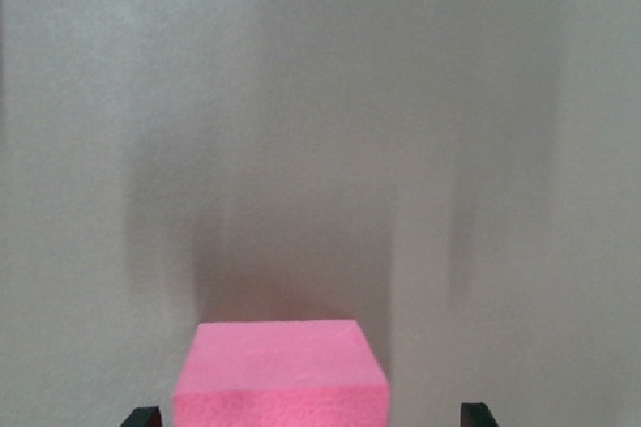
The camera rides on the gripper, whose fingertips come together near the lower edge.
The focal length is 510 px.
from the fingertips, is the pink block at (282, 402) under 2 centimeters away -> no
